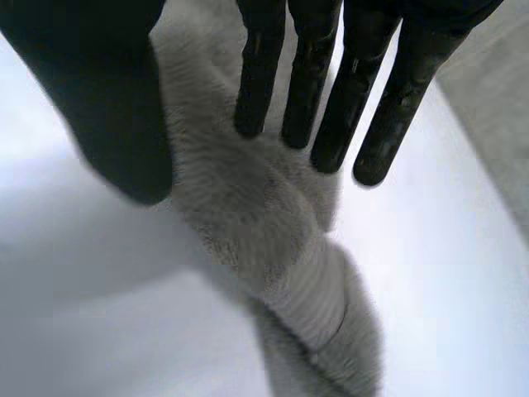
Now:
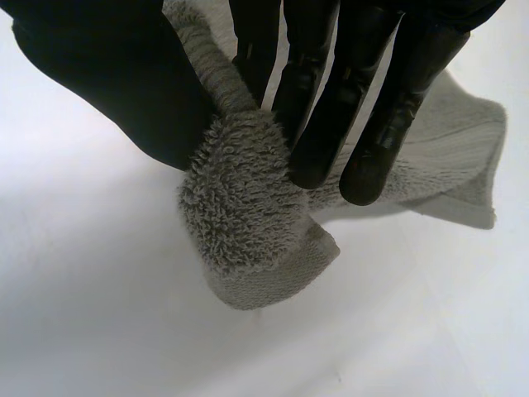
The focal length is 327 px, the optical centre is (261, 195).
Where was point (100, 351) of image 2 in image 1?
out of view
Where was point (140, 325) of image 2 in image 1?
out of view
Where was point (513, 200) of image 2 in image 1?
[468, 325]
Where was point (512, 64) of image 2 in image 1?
[447, 173]
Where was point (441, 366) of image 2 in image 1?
out of view
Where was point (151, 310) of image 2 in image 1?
out of view
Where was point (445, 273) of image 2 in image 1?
out of view
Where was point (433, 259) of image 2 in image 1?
out of view
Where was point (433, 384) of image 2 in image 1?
out of view
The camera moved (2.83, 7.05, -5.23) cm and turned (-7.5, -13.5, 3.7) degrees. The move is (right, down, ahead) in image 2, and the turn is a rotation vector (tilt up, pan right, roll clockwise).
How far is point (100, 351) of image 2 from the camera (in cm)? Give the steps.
Match in image 1: out of view, so can't triangulate
Depth ≈ 17.7 cm
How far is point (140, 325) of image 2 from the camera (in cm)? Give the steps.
Match in image 1: out of view, so can't triangulate
Depth ≈ 18.5 cm
